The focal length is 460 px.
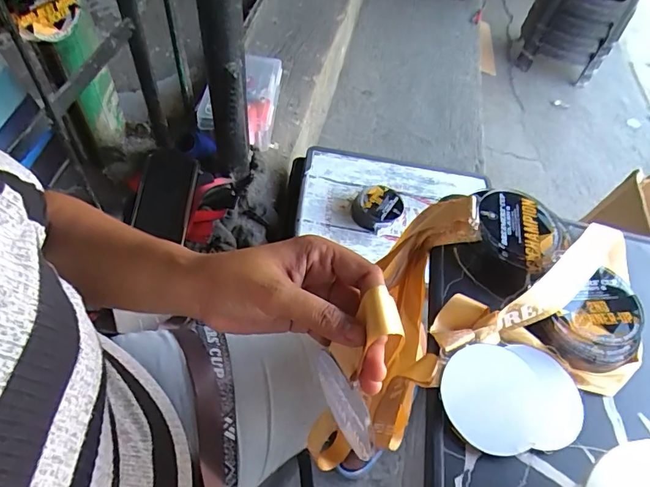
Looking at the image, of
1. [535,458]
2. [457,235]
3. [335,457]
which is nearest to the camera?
[535,458]

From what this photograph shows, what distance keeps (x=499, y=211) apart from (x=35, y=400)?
0.35m

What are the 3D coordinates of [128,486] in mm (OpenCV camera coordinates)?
(-128, 159, 300)

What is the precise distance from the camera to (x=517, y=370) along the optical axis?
332 millimetres

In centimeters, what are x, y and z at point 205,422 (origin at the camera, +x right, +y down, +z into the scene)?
(-12.2, 18.4, 47.3)

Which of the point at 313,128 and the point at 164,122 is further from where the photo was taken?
the point at 313,128

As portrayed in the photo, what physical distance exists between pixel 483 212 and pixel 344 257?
0.17 meters

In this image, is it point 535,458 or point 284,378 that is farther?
point 284,378

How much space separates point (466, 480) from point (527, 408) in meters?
0.07

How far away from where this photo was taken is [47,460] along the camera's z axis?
0.20 metres

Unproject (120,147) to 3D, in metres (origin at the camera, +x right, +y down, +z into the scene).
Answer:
(-0.374, -0.177, 0.844)

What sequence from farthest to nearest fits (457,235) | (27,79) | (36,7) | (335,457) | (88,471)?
1. (27,79)
2. (335,457)
3. (36,7)
4. (457,235)
5. (88,471)

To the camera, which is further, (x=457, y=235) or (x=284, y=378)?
(x=284, y=378)

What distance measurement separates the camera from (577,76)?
5.873 ft

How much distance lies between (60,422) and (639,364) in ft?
1.27

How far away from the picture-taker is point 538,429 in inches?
12.10

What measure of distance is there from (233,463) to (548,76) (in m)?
1.89

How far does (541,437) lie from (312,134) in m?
0.99

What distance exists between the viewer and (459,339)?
335 mm

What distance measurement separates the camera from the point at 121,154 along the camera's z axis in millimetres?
809

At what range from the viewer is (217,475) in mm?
461

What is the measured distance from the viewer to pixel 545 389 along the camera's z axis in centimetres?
32.6

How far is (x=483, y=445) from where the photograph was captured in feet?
0.98
